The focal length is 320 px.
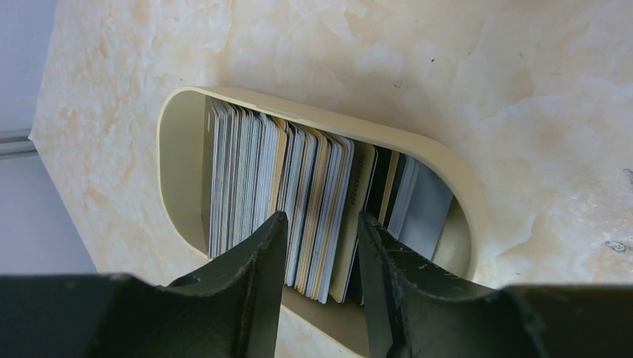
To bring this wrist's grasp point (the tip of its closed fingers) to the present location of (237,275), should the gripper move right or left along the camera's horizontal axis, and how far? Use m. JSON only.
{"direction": "left", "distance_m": 0.020}

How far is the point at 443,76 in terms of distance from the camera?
0.141 m

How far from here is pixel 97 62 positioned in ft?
0.995

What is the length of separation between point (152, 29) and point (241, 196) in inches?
6.39

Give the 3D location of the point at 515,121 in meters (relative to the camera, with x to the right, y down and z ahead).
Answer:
(0.079, -0.024, 0.130)

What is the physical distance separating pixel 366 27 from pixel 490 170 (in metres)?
0.087

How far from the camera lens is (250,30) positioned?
7.63 inches

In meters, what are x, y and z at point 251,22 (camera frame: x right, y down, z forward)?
(-0.042, -0.094, 0.192)

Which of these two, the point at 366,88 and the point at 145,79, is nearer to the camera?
the point at 366,88

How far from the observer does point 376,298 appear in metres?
0.093

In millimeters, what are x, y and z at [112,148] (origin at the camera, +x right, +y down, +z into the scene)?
(-213, -32, 325)

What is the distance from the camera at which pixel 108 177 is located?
344 mm

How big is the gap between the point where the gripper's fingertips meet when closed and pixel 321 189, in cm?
1.6

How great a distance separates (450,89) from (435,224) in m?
0.060

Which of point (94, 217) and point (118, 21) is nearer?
point (118, 21)

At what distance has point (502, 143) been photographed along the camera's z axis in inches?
5.30

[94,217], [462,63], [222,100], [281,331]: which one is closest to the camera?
[462,63]

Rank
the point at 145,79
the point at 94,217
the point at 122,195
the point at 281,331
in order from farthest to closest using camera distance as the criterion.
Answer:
the point at 94,217
the point at 122,195
the point at 145,79
the point at 281,331

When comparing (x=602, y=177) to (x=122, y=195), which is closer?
(x=602, y=177)

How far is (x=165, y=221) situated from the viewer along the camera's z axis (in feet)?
0.981

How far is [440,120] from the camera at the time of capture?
0.146 m

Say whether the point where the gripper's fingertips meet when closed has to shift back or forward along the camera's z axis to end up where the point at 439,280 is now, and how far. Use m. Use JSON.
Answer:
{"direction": "back", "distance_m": 0.076}

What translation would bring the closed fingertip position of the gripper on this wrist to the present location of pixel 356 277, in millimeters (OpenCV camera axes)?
(18, 31, 16)

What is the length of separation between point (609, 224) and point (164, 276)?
0.347 m

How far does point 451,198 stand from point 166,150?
17.5cm

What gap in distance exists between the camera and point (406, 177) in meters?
0.141

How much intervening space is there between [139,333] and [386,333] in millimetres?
62
